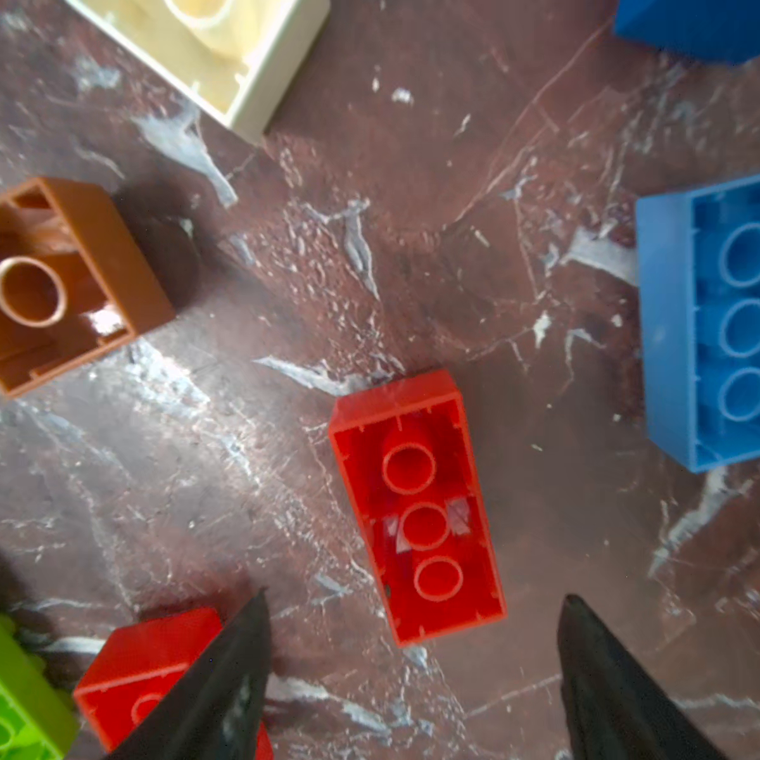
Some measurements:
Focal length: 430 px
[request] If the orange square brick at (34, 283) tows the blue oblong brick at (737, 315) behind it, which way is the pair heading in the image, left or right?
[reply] left
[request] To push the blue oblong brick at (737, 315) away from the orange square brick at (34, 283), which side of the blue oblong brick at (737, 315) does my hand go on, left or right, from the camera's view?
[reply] left
